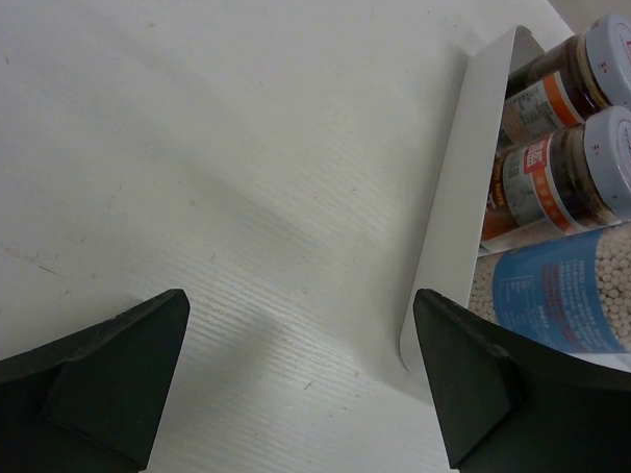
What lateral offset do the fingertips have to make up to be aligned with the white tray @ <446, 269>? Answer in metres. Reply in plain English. The left-right offset of the white tray @ <446, 269> with respect to the end effector is 0.077 m right.
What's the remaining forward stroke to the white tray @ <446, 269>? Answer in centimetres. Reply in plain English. In the gripper's forward direction, the gap from the tips to the white tray @ <446, 269> measures 5.1 cm.
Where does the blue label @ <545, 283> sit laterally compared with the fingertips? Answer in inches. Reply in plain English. For the fingers to line up with the blue label @ <545, 283>, the hand should shift 4.5 in right.
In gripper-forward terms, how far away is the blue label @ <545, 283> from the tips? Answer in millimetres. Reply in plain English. The approach depth from the fingertips to the blue label @ <545, 283> is about 27 mm.
